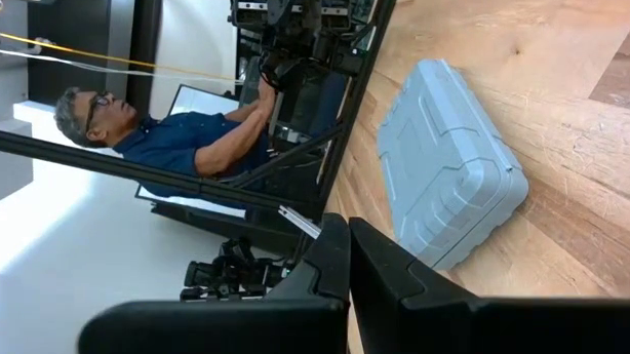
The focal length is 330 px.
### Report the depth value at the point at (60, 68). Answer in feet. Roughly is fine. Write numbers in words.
ten feet

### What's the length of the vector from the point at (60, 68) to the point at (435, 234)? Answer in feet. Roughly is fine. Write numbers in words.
thirteen feet

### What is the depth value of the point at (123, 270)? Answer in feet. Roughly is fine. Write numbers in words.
nine feet

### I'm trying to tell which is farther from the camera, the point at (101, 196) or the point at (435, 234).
the point at (101, 196)

